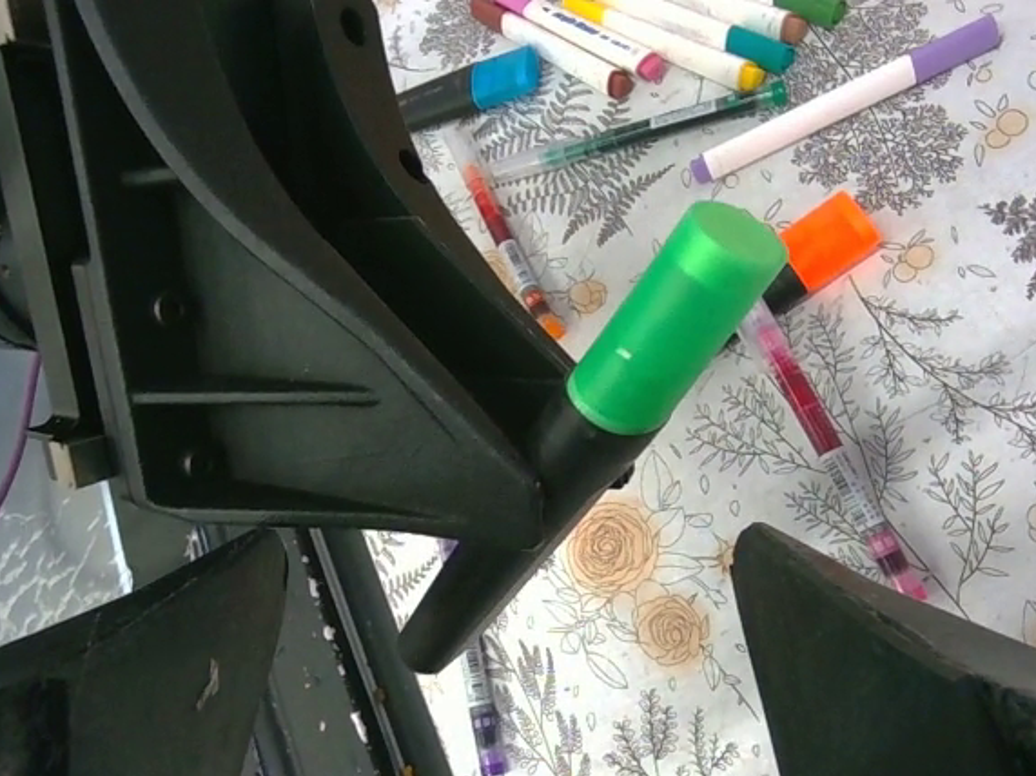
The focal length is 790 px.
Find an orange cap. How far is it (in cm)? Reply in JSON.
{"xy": [835, 236], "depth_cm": 29.9}
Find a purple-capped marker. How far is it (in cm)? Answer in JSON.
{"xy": [973, 40], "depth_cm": 30.0}
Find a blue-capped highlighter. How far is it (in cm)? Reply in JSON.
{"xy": [498, 80], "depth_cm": 40.2}
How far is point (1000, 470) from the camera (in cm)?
26.6
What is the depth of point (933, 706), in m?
0.077
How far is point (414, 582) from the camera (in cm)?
36.7
